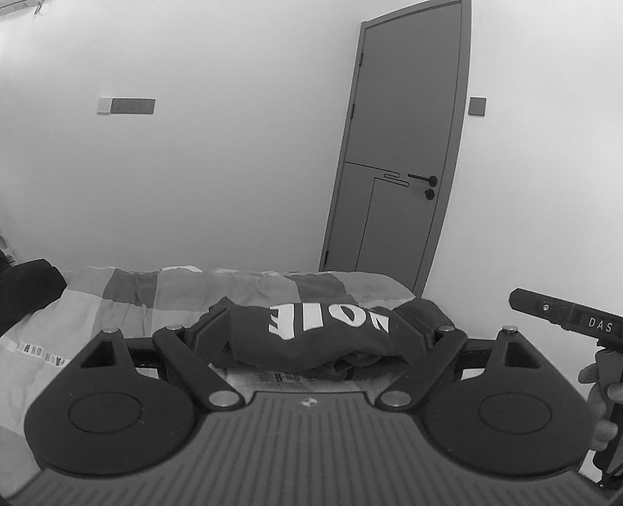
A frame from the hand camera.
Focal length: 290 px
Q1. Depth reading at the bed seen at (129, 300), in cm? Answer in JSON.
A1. {"value_cm": 66}

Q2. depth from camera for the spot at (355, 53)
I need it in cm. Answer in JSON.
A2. {"value_cm": 180}

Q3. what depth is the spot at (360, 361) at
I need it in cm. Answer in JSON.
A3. {"value_cm": 51}

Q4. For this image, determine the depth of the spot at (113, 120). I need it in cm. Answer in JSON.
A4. {"value_cm": 123}

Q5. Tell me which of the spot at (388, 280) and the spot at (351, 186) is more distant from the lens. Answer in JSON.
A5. {"value": "spot at (351, 186)"}

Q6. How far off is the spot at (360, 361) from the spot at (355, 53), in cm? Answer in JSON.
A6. {"value_cm": 207}

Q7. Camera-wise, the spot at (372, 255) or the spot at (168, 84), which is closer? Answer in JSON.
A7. {"value": "spot at (168, 84)"}

